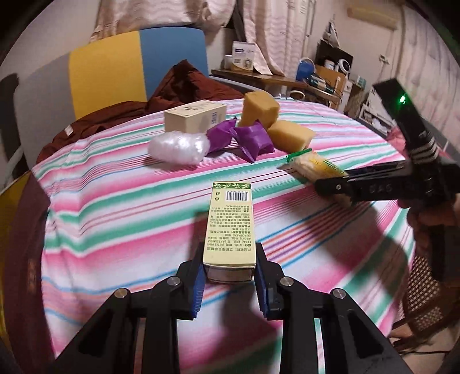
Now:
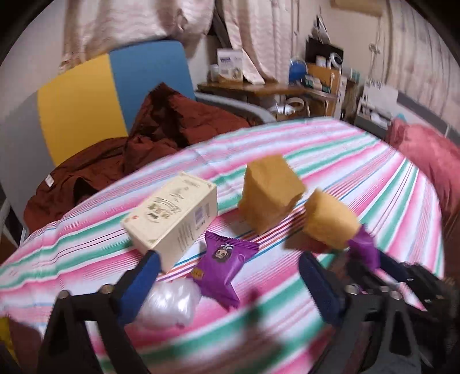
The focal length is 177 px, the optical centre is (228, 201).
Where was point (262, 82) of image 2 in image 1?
[269, 74]
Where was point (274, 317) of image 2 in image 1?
[258, 173]
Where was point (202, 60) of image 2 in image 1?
[218, 49]
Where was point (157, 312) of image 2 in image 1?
[179, 146]
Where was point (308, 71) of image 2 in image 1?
[316, 72]
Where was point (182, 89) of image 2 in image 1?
[200, 69]
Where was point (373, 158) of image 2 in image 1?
[353, 131]
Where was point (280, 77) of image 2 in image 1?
[287, 72]
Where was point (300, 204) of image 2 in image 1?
hidden
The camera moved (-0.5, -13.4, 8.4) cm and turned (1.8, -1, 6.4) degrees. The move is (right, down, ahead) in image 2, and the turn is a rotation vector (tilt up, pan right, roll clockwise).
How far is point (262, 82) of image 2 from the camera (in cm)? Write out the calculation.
Same point in image 1: (269, 74)
Lens distortion: too large to triangulate
Depth by eye: about 93.3 cm
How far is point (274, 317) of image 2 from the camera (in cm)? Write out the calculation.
Same point in image 1: (258, 173)
Lens distortion: too large to triangulate
Depth by eye: about 12.8 cm
